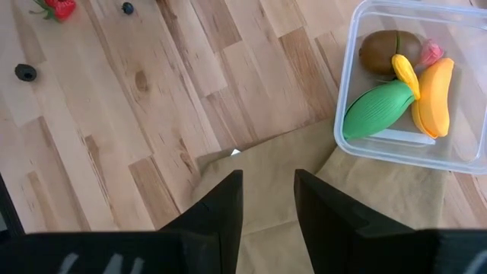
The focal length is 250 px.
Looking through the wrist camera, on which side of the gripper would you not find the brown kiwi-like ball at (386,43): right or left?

left

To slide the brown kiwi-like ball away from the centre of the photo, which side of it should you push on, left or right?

left

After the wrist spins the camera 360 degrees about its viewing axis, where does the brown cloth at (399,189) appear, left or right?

right

